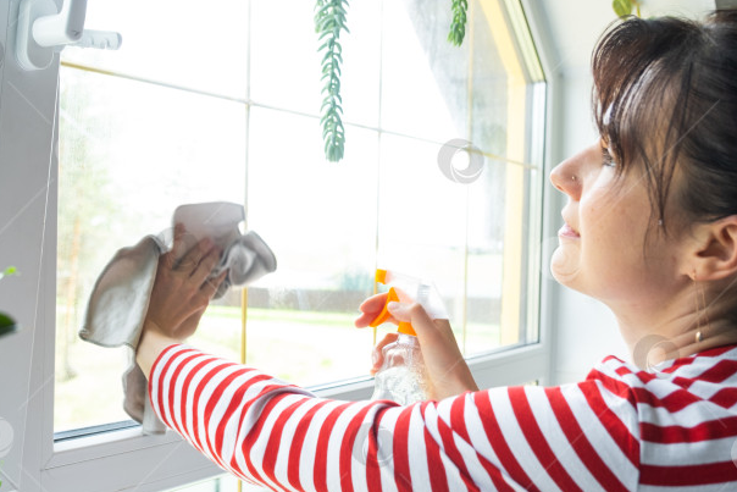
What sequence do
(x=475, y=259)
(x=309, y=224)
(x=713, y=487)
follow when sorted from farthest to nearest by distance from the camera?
1. (x=475, y=259)
2. (x=309, y=224)
3. (x=713, y=487)

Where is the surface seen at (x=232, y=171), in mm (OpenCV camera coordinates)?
(-159, -87, 841)

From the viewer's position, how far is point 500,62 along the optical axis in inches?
59.3

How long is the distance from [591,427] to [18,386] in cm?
47

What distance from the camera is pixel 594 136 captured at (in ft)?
5.27

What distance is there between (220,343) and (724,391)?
54 cm

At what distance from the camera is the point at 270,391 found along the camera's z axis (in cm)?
60

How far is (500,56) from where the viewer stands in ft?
4.95

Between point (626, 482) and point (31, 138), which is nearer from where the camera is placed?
point (626, 482)

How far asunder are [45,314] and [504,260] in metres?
1.10

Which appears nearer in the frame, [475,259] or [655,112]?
[655,112]

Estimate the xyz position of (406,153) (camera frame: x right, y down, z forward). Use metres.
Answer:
(0.06, -0.15, 1.18)

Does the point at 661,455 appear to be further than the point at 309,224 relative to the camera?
No

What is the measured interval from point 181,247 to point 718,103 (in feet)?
1.51

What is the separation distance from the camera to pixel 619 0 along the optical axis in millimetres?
1440

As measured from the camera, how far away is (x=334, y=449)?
1.79 ft

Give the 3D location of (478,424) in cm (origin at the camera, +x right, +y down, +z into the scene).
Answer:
(8, 13, 53)

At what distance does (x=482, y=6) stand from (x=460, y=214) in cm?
42

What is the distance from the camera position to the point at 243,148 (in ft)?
2.81

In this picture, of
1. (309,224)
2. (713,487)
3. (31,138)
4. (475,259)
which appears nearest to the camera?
(713,487)

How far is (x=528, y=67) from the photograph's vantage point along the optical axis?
1.59 m

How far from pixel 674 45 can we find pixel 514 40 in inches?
37.3

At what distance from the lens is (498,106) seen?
1.49m
